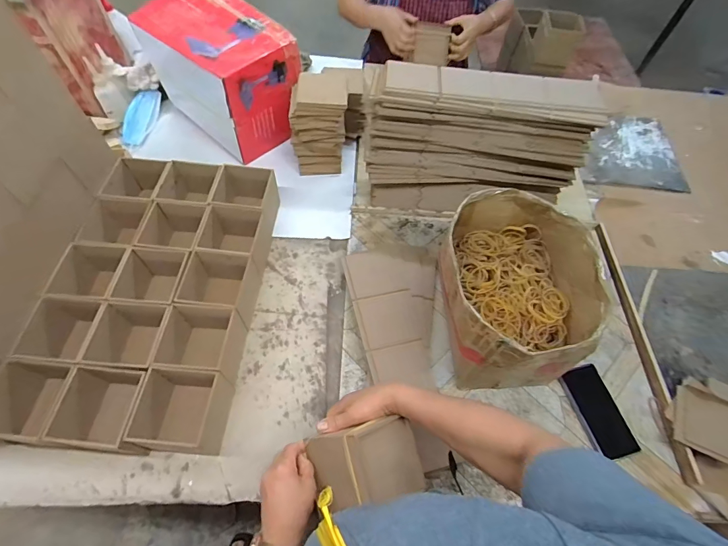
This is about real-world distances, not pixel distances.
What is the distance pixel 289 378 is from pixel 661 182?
3.485 ft

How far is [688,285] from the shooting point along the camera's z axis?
86.0cm

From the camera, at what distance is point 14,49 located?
582 millimetres

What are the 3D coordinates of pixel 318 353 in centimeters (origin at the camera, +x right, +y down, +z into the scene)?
(-9.0, 15.7, 75.2)

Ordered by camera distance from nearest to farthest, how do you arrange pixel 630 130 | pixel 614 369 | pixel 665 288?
pixel 614 369 < pixel 665 288 < pixel 630 130

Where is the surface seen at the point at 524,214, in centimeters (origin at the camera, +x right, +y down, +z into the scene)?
(31.0, -11.3, 74.1)

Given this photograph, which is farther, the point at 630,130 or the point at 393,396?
the point at 630,130

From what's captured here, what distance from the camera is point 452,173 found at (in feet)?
2.833

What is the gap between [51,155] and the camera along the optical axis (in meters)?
0.670

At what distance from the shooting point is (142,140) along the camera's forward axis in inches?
40.19

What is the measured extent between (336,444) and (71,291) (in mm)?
618

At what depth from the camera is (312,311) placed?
79.5 cm

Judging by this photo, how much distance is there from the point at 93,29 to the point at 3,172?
0.656 meters

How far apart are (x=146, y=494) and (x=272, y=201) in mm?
584

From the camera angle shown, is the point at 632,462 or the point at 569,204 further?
the point at 569,204

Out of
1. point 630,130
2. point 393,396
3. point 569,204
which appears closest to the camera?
point 393,396

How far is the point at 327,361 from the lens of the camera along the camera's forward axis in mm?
744

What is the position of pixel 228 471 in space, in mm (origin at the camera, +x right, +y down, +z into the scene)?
(-225, 329, 638)

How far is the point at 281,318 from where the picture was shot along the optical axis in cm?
78.2

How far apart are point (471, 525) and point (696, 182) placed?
1.617 metres

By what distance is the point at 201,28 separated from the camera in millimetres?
851

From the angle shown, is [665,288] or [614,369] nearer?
[614,369]

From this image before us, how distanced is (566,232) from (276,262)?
590 mm
